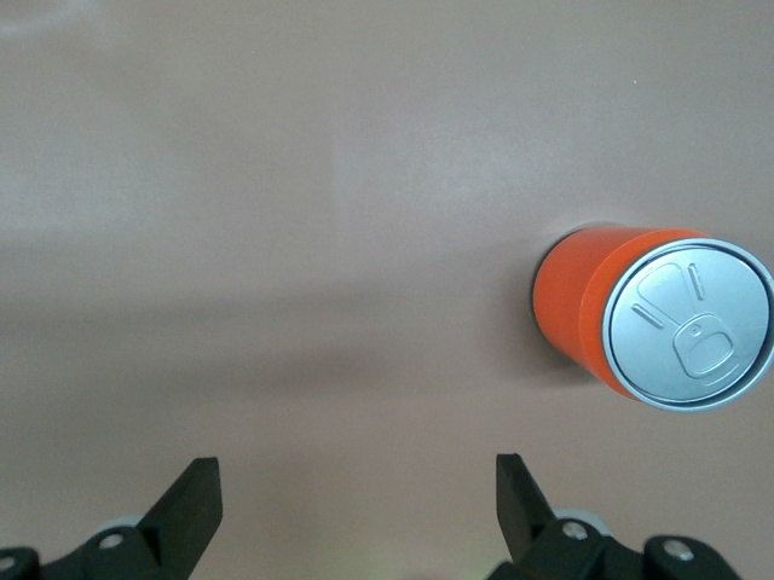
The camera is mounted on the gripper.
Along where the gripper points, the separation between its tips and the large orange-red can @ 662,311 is 26.8 cm.
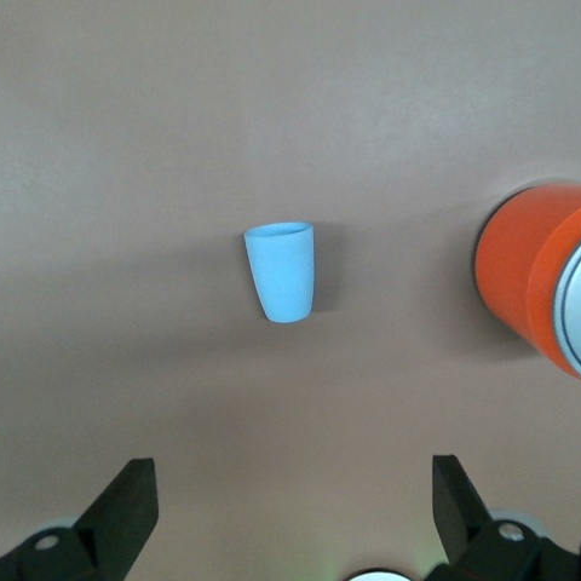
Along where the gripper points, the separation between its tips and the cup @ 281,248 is 36.2 cm.
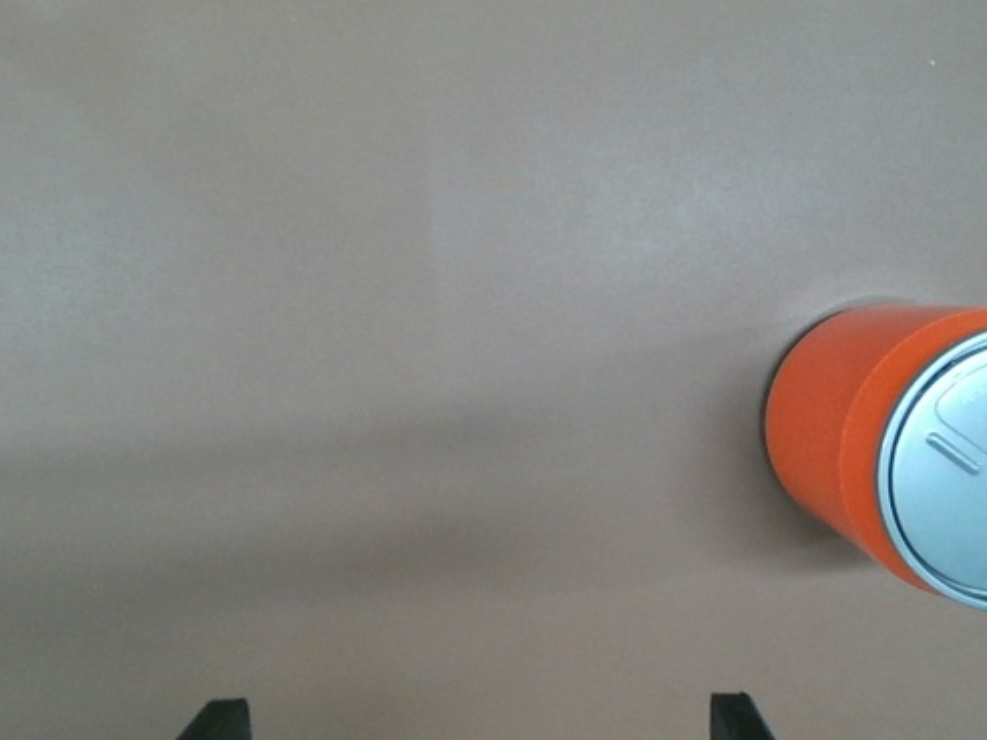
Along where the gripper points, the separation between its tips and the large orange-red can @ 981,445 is 26.7 cm.
